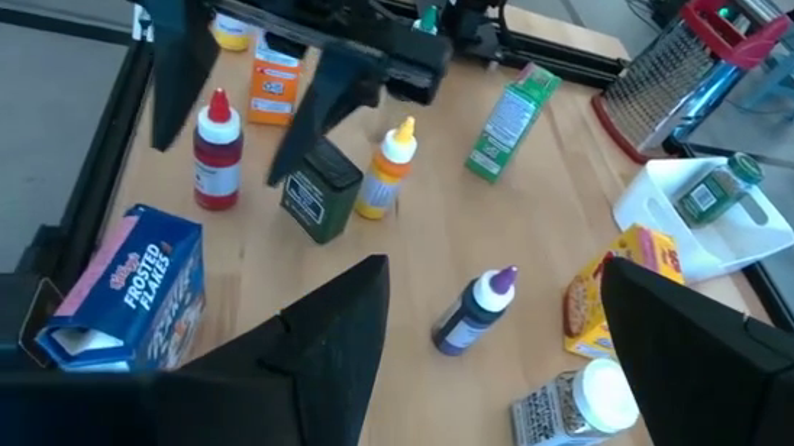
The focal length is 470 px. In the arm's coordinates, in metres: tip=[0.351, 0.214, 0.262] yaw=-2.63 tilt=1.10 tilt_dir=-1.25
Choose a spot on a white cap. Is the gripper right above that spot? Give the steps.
White cap: at (218, 126)
Going straight down, the gripper lands: below the image
Offset right in the image ~ -0.127 m
Offset up in the image ~ 0.197 m
Image right, in the arm's axes = (cos(yaw), sin(yaw)) = (cos(-2.63), sin(-2.63)) = (-0.872, -0.490)
Image up, in the arm's axes = (-sin(yaw), cos(yaw)) = (0.490, -0.872)
Move = offset right * image right + offset up * image up = -0.127 * (-0.872, -0.490) + 0.197 * (0.490, -0.872) = (0.207, -0.110) m
New position = tip + move = (0.351, 0.214) + (0.207, -0.110) = (0.558, 0.104) m
Length of the move = sqrt(0.207**2 + (-0.110)**2) = 0.234 m
Lined up (within 0.02 m)? 0.234 >= 0.02, so no
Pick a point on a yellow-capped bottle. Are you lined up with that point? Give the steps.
Yellow-capped bottle: at (387, 168)
Going straight down, the gripper lands: below the image
Offset right in the image ~ 0.000 m
Offset up in the image ~ 0.221 m
Image right, in the arm's axes = (cos(yaw), sin(yaw)) = (cos(-2.63), sin(-2.63)) = (-0.872, -0.490)
Image up, in the arm's axes = (-sin(yaw), cos(yaw)) = (0.490, -0.872)
Move = offset right * image right + offset up * image up = 0.000 * (-0.872, -0.490) + 0.221 * (0.490, -0.872) = (0.108, -0.193) m
New position = tip + move = (0.351, 0.214) + (0.108, -0.193) = (0.459, 0.021) m
Length of the move = sqrt(0.108**2 + (-0.193)**2) = 0.221 m
Lined up (within 0.02 m)? 0.221 >= 0.02, so no
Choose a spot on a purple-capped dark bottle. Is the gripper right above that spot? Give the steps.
Purple-capped dark bottle: at (475, 307)
Going straight down, the gripper lands: below the image
Offset right in the image ~ 0.077 m
Offset up in the image ~ 0.106 m
Image right, in the arm's axes = (cos(yaw), sin(yaw)) = (cos(-2.63), sin(-2.63)) = (-0.872, -0.490)
Image up, in the arm's axes = (-sin(yaw), cos(yaw)) = (0.490, -0.872)
Move = offset right * image right + offset up * image up = 0.077 * (-0.872, -0.490) + 0.106 * (0.490, -0.872) = (-0.015, -0.130) m
New position = tip + move = (0.351, 0.214) + (-0.015, -0.130) = (0.336, 0.084) m
Length of the move = sqrt((-0.015)**2 + (-0.130)**2) = 0.131 m
Lined up (within 0.02 m)? 0.131 >= 0.02, so no
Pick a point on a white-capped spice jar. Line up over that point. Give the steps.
White-capped spice jar: at (575, 406)
Going straight down, the gripper lands: below the image
Offset right in the image ~ 0.142 m
Offset up in the image ~ 0.041 m
Image right, in the arm's axes = (cos(yaw), sin(yaw)) = (cos(-2.63), sin(-2.63)) = (-0.872, -0.490)
Image up, in the arm's axes = (-sin(yaw), cos(yaw)) = (0.490, -0.872)
Move = offset right * image right + offset up * image up = 0.142 * (-0.872, -0.490) + 0.041 * (0.490, -0.872) = (-0.104, -0.105) m
New position = tip + move = (0.351, 0.214) + (-0.104, -0.105) = (0.247, 0.109) m
Length of the move = sqrt((-0.104)**2 + (-0.105)**2) = 0.148 m
Lined up to begin with (within 0.02 m)? 0.148 >= 0.02, so no
